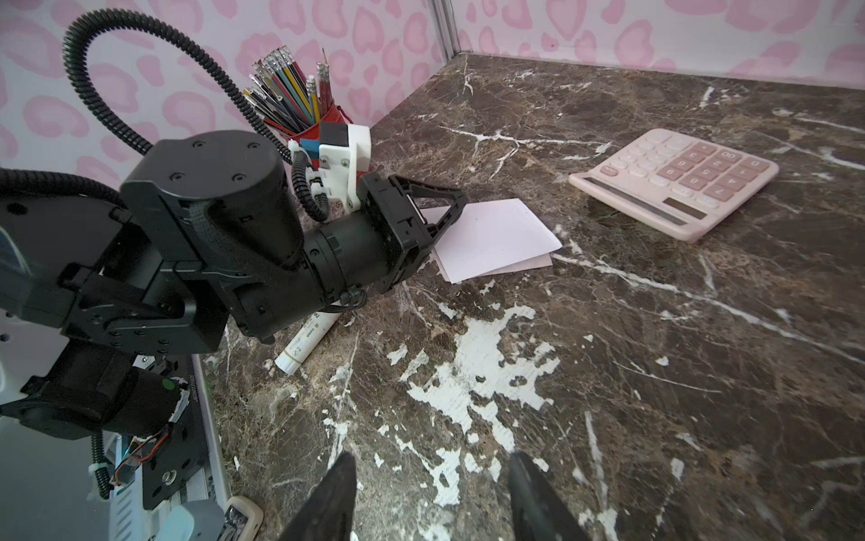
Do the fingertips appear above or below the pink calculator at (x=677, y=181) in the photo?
below
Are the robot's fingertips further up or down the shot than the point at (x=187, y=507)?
up
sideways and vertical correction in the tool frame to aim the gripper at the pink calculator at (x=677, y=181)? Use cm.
right: 24.1 centimeters, then up: 2.9 centimeters
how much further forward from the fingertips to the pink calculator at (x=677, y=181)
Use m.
0.232 meters
